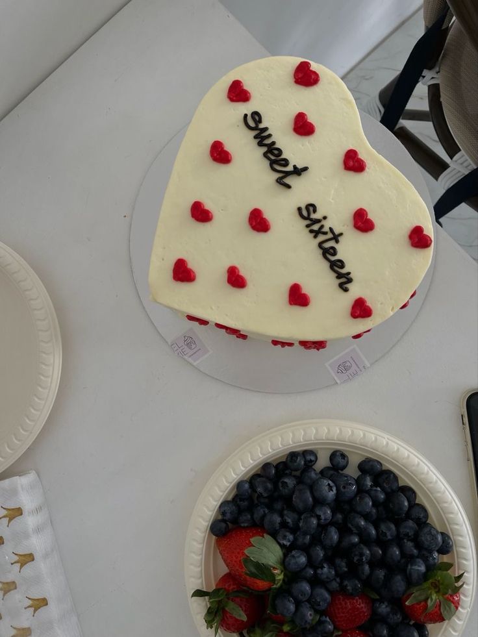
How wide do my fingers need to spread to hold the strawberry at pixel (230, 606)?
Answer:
4.3 centimeters
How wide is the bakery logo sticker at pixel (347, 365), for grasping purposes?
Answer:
3.1 centimeters
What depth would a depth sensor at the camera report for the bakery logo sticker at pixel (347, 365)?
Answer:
71.6 centimeters
